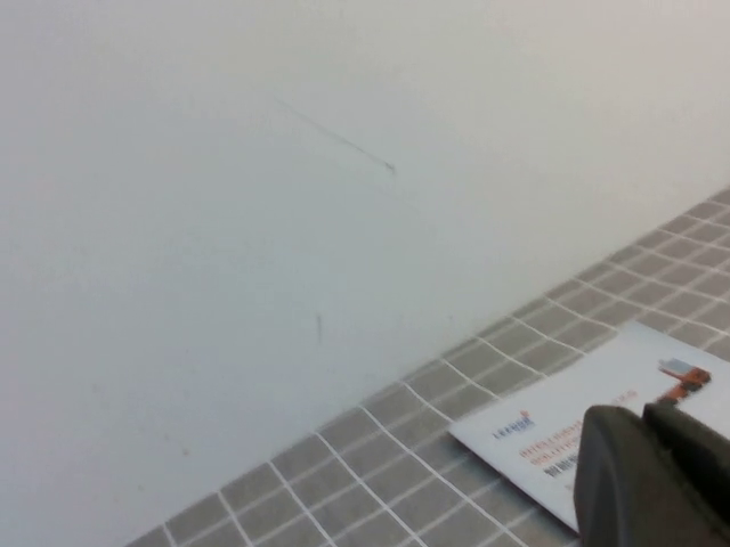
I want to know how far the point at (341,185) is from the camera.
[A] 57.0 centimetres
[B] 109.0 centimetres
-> A
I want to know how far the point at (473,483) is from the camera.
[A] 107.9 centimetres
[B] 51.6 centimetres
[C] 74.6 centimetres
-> B
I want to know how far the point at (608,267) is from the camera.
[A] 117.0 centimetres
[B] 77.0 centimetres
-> B
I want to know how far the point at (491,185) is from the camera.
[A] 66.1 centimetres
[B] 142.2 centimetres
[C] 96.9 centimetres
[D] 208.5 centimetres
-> A
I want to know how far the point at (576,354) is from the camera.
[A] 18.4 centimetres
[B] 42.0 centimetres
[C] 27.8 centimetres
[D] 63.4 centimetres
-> D
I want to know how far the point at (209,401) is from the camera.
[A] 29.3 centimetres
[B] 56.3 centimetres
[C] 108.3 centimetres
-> B
